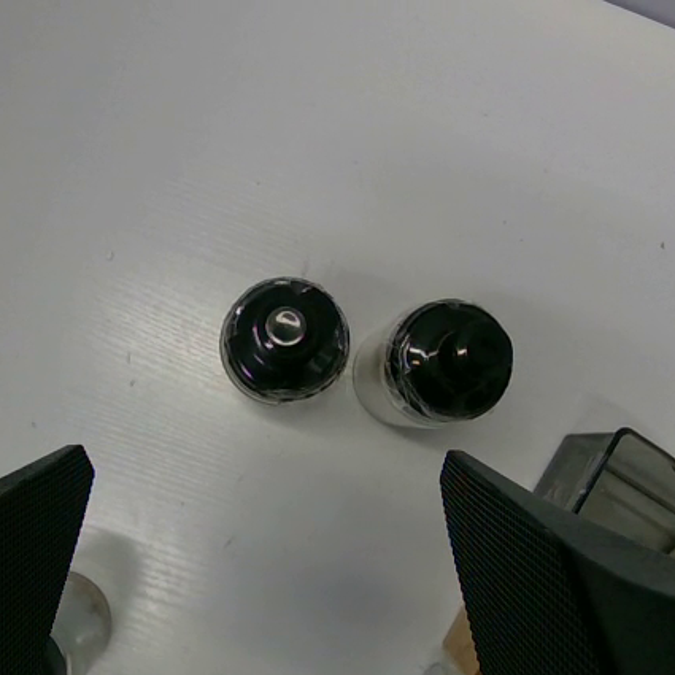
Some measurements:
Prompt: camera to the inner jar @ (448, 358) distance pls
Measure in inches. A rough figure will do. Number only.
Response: 10

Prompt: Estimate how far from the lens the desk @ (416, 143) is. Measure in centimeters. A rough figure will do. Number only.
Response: 39

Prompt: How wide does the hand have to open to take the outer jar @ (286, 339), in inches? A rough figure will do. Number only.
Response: 2

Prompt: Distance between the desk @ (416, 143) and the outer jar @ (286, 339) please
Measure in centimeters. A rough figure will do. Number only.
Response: 21

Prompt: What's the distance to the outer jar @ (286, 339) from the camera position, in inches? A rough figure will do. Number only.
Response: 10

